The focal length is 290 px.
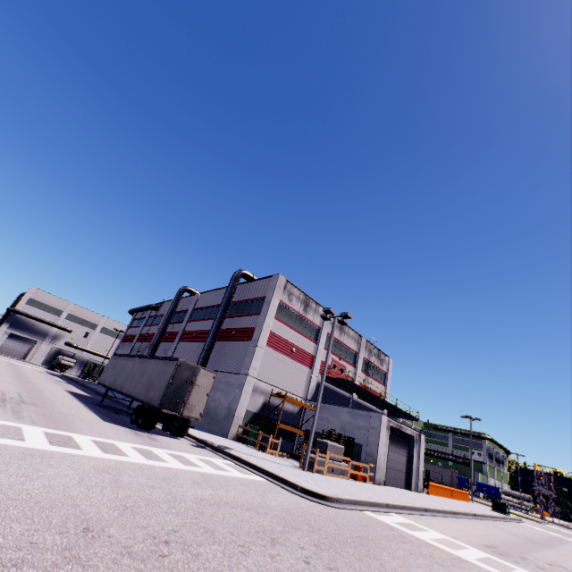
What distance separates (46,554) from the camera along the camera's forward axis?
3.42 meters

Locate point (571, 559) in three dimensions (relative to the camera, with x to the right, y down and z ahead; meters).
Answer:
(15.76, 15.07, 15.78)

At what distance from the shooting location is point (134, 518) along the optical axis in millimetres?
5004

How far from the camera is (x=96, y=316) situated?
73.2m

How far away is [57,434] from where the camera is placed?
9.12m

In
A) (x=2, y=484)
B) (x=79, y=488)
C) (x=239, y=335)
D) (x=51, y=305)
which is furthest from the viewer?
(x=51, y=305)

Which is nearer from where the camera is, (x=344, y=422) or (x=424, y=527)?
(x=424, y=527)

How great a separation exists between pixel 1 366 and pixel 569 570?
44.9 meters

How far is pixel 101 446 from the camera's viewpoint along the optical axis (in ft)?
30.6

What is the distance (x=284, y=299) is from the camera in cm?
2853

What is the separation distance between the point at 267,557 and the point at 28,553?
142 inches

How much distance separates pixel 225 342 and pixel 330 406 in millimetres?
11838

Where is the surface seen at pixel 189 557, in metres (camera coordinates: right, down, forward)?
(-1.46, 4.08, 4.30)

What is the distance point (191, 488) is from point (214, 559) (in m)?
3.78

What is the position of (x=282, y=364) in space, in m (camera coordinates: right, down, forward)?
(-0.30, 7.43, 27.19)

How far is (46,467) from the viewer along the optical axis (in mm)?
6117

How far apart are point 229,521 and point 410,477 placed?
25.8 m

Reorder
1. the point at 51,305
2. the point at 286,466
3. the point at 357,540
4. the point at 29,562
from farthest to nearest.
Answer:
the point at 51,305 → the point at 286,466 → the point at 357,540 → the point at 29,562

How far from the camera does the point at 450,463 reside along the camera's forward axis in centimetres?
7819

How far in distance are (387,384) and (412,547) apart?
34.1 meters

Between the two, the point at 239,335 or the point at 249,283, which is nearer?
the point at 239,335

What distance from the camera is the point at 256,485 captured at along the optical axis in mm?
10391
